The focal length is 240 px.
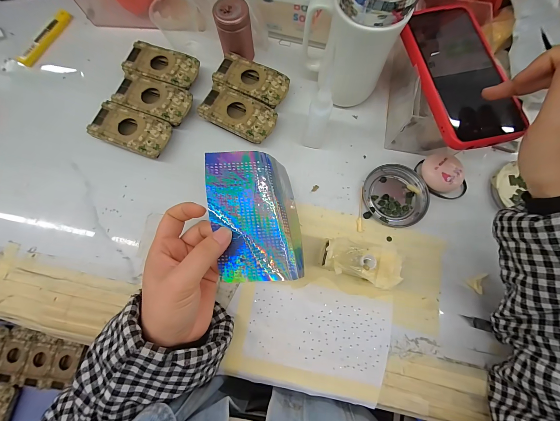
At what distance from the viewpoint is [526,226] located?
196mm

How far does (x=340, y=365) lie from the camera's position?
0.256 metres

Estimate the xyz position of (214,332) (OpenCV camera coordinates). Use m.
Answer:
(-0.062, 0.116, 0.227)

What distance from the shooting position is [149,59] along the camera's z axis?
1.071 feet

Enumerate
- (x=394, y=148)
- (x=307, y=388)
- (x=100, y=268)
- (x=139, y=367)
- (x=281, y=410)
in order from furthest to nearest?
(x=394, y=148)
(x=100, y=268)
(x=307, y=388)
(x=281, y=410)
(x=139, y=367)

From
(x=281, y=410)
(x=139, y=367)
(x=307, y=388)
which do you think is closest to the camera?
(x=139, y=367)

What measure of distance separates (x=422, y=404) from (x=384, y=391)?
0.039 meters

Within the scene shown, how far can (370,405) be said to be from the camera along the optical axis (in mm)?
249

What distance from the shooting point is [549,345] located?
7.97 inches

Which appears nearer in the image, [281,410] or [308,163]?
[281,410]

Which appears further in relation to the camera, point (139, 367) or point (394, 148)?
point (394, 148)

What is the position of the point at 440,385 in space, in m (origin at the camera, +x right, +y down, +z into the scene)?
(0.169, 0.184, 0.252)

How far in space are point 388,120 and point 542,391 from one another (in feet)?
1.014

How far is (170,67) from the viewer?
1.060 feet

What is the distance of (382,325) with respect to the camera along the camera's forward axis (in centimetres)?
26.6

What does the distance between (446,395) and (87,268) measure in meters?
0.420

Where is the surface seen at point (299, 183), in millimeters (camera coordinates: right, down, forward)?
(25, -35, 305)

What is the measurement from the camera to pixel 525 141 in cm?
19.1

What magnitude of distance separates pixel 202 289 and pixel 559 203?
1.060 feet

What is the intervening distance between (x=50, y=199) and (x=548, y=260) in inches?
20.22

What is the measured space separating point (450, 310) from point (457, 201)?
0.430 feet

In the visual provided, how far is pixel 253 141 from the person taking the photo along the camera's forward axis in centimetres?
30.1

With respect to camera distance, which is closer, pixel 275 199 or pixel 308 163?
pixel 275 199
